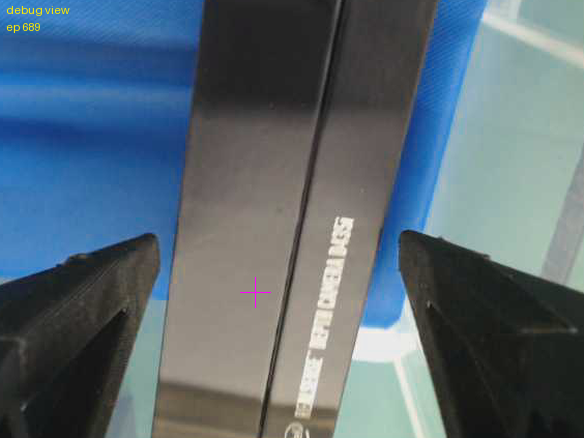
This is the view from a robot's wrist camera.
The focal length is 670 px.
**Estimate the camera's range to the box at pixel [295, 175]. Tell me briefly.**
The depth is 0.169 meters.

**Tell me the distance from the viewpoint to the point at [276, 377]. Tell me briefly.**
About 0.187 meters from the camera.

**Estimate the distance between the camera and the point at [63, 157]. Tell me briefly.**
0.251 meters from the camera.

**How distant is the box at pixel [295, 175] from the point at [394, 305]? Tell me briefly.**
Looks like 0.128 meters.

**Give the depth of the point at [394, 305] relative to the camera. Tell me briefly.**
About 0.281 meters.

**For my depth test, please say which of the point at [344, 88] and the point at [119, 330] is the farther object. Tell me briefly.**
The farther one is the point at [344, 88].

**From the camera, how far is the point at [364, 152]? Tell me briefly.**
0.167 meters, roughly.

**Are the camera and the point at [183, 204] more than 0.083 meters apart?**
yes

